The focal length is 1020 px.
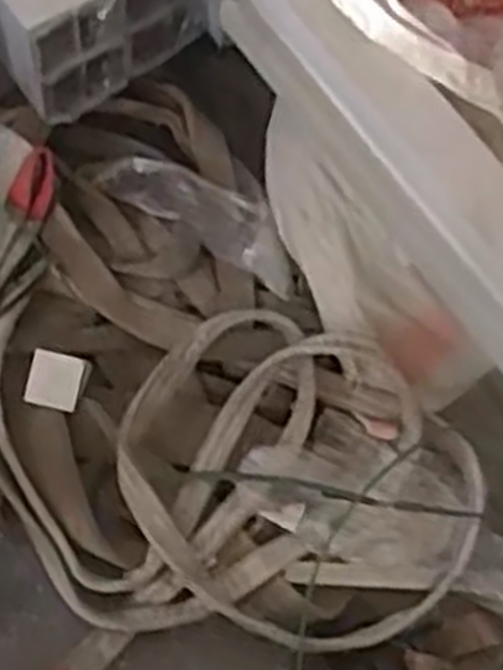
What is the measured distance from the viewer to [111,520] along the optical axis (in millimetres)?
1294

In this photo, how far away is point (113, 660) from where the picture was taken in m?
1.254

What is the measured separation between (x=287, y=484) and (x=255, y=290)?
274mm

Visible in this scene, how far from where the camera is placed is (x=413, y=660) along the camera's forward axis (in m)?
1.249

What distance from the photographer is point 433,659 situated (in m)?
1.255

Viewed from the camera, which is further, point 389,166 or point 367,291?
point 367,291

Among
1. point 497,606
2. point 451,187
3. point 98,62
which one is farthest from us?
point 98,62

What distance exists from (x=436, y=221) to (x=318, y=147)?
210mm

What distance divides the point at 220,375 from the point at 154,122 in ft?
1.346

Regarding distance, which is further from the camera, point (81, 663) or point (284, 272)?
point (284, 272)

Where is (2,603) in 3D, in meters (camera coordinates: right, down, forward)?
(-0.324, 0.348, 1.284)

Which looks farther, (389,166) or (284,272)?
(284,272)

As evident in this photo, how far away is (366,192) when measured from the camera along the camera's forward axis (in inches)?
50.09

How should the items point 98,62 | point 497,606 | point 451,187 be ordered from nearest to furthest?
point 451,187, point 497,606, point 98,62

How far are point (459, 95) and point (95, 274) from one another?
52.9 cm

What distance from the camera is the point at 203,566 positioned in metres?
1.253

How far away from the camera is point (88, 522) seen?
1.290 metres

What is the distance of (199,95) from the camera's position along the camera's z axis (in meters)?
1.558

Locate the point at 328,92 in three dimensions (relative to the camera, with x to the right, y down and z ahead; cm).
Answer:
(8.8, -28.0, 124.5)

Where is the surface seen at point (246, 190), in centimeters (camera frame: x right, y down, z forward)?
(-0.9, -20.3, 149.8)

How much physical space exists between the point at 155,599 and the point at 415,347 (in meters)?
0.469

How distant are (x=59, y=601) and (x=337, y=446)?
412mm

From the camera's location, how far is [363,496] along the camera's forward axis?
1297 mm
